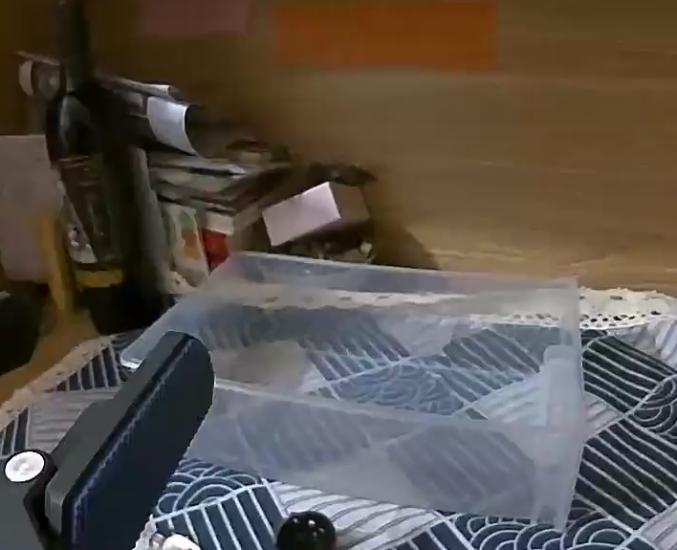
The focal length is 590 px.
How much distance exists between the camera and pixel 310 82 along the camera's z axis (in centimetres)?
53.1

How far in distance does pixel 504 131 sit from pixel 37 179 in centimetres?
44.4

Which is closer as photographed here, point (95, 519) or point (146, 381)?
point (95, 519)

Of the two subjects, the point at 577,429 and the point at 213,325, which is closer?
the point at 577,429

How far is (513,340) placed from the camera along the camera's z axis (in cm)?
44.7

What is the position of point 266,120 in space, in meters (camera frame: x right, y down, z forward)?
(-0.074, -0.149, 0.566)

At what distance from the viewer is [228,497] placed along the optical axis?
1.074 ft

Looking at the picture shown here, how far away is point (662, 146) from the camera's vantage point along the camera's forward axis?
1.386 feet

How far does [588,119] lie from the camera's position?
440mm

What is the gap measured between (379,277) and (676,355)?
0.779 ft

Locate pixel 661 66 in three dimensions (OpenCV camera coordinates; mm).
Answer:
(254, -162, 395)

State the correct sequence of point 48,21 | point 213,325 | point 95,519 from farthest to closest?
point 48,21
point 213,325
point 95,519

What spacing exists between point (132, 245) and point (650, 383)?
42.9 cm

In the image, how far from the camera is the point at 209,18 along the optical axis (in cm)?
54.5

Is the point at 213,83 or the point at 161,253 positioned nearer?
the point at 161,253

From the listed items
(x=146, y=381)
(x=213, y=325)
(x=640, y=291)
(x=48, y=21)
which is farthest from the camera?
(x=48, y=21)

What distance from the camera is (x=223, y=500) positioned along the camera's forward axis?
1.070ft

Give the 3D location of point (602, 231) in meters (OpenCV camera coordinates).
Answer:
(0.228, -0.034, 0.476)

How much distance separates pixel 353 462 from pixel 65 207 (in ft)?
1.041

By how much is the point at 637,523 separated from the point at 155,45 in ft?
2.001

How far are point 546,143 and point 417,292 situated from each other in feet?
0.556

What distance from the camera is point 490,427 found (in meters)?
0.265

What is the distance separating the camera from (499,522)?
29.3cm
